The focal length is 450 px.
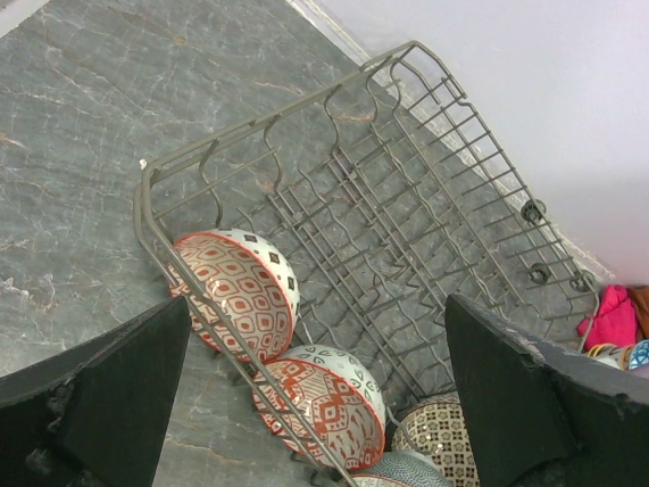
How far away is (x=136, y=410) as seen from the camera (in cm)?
11.1

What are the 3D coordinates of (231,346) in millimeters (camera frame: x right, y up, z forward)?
(-76, -83, 358)

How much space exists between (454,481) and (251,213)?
0.32 meters

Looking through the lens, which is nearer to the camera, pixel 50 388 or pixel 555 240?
pixel 50 388

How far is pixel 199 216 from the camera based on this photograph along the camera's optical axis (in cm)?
42.2

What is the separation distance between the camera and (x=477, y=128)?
651 mm

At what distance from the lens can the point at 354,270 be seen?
50.6 cm

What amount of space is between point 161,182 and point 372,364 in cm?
28.4

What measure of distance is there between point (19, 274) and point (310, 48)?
1.422 ft

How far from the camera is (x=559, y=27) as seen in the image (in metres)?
0.51

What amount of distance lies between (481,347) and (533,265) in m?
0.60

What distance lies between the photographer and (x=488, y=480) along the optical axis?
4.18 inches

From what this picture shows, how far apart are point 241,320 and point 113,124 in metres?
0.22

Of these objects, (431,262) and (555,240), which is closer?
(431,262)

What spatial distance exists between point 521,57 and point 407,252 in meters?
0.28

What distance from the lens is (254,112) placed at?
0.50 m

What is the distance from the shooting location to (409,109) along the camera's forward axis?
0.65 metres

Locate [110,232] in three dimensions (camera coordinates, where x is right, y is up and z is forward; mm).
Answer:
(-181, 9, 372)

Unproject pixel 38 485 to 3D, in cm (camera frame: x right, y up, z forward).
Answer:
(-5.0, -4.2, 7.6)

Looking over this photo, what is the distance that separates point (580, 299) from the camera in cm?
76.7

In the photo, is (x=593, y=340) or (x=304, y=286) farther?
(x=593, y=340)

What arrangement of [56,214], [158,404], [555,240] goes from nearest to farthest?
1. [158,404]
2. [56,214]
3. [555,240]

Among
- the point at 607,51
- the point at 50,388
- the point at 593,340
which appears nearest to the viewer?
the point at 50,388
